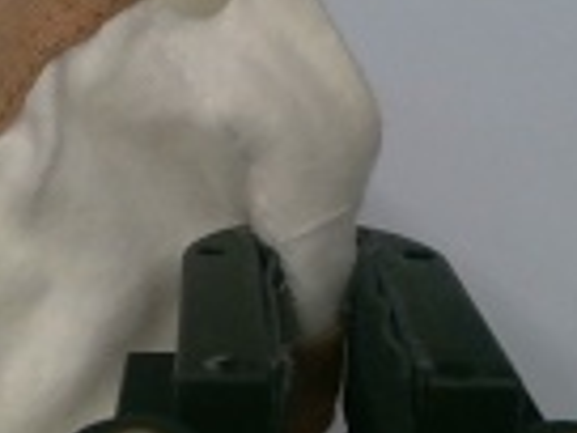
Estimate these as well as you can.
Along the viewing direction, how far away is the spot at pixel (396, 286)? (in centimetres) About 9 centimetres
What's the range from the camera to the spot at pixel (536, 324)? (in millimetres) About 193 millimetres
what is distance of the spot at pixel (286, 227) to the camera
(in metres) About 0.10 metres
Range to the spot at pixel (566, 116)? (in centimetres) About 23 centimetres
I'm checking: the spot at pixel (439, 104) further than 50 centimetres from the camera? Nope
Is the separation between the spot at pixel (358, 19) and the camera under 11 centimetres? Nope
